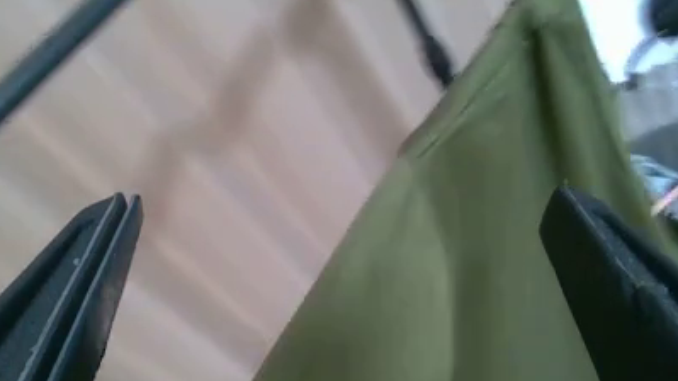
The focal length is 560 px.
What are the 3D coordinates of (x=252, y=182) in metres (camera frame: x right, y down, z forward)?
(-0.136, -0.011, 0.858)

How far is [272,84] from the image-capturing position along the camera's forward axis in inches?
33.94

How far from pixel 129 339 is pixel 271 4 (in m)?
0.53

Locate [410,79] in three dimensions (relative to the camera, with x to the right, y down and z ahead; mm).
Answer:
(136, -215, 1106)

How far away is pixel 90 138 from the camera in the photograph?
674mm

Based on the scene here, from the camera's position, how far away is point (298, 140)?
90.8 centimetres

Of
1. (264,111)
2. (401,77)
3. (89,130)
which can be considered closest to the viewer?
(89,130)

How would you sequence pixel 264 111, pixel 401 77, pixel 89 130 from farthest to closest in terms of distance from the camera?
1. pixel 401 77
2. pixel 264 111
3. pixel 89 130

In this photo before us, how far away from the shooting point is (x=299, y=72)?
0.90m

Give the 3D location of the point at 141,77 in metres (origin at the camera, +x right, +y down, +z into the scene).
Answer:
(-0.258, -0.147, 0.713)

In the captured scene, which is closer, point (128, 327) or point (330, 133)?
point (128, 327)

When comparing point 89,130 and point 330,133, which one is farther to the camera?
point 330,133

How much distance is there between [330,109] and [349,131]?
0.06 m

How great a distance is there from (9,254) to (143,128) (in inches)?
8.95

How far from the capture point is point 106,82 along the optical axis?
67.4 centimetres

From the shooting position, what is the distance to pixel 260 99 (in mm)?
849

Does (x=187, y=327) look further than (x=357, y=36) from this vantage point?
No

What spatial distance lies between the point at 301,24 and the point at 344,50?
0.10m

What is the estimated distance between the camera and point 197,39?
768mm

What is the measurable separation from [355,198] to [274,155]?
206 mm

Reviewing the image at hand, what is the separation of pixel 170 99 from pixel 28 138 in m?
0.19

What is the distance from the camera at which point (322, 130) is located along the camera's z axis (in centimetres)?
94.5

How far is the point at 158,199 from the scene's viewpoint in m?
0.75
